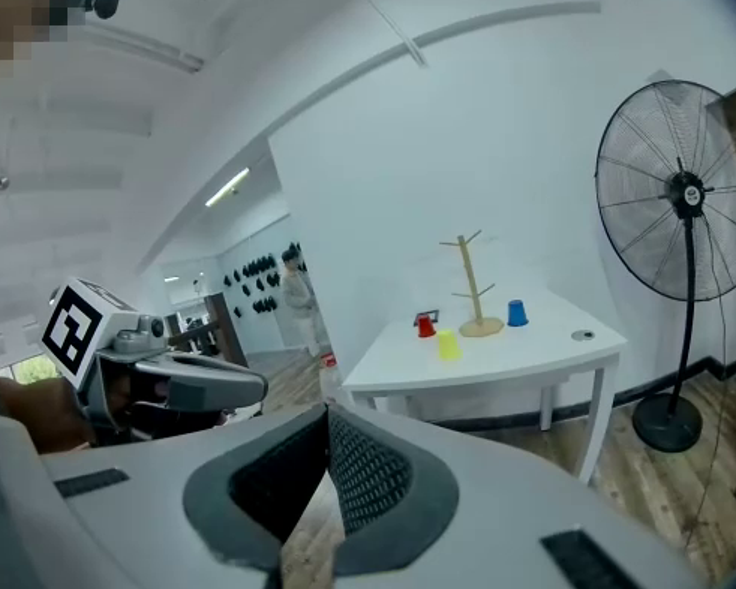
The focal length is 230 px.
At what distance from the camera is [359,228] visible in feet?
3.929

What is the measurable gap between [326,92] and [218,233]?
12.902 ft

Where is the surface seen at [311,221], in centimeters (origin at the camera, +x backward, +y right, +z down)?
(-128.2, -33.3, -44.4)

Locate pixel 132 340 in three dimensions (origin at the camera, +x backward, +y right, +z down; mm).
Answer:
(-122, -189, 38)

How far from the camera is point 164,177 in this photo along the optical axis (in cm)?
166.0

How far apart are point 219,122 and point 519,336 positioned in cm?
228.9

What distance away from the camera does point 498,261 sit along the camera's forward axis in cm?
101.0

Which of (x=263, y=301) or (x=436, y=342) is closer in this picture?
(x=436, y=342)

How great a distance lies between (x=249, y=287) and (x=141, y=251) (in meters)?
2.165

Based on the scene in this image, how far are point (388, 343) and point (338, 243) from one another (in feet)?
2.120

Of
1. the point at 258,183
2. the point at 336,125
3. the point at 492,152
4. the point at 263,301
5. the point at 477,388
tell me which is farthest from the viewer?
the point at 263,301

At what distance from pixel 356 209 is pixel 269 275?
10.606 feet

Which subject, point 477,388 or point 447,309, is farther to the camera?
point 447,309

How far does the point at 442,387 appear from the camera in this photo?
0.588 metres

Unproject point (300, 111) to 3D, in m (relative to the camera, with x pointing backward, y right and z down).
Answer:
(-1.134, -0.378, -1.145)

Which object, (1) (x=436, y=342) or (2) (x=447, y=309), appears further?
(2) (x=447, y=309)

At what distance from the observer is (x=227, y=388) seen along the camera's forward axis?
144 millimetres

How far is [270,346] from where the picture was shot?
429.6 centimetres

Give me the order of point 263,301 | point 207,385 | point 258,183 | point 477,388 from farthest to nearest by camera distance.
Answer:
point 263,301, point 258,183, point 477,388, point 207,385

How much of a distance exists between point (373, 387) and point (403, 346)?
249 mm

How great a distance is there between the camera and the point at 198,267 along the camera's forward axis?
155.59 inches

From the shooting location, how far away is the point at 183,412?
5.44 inches

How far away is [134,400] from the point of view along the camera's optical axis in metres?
0.114
